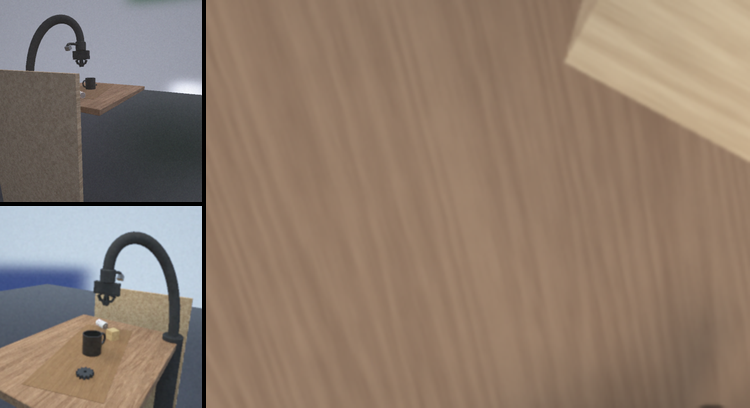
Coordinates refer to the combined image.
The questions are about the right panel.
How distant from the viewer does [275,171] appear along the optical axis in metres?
0.281

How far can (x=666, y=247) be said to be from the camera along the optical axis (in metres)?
0.273

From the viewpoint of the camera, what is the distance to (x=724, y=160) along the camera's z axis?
261 mm

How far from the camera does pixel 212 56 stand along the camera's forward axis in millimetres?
271

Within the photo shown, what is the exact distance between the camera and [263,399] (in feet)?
1.021

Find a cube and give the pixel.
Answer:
[716,3]
